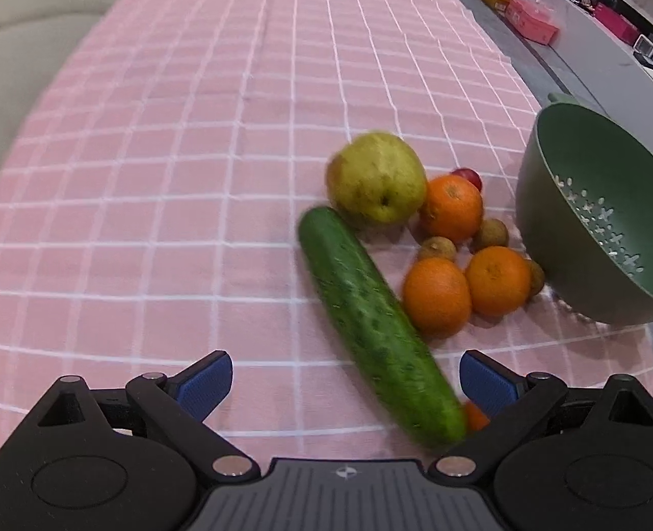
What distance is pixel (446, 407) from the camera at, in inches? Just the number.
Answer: 6.9
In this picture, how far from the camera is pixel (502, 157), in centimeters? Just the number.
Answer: 32.5
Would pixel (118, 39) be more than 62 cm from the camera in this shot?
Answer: No
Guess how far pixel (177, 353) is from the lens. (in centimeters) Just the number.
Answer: 20.2
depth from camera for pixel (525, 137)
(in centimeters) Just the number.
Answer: 35.1
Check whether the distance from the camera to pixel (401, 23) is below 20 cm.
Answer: No
